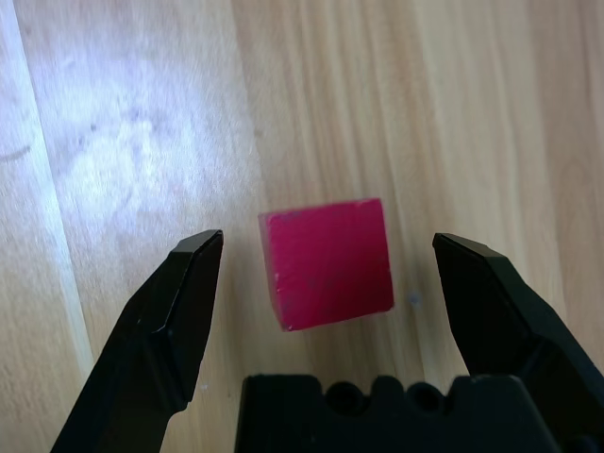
distance from camera to the red block @ x=327, y=263	4.7 in
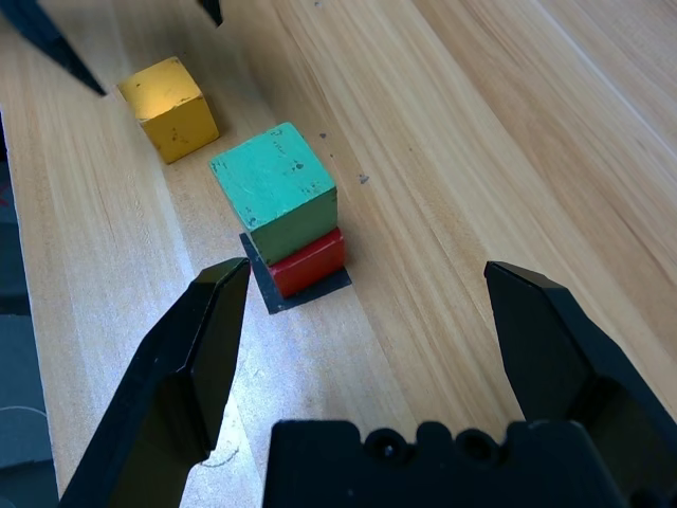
distance from camera to the yellow block @ x=169, y=109	9.6 in
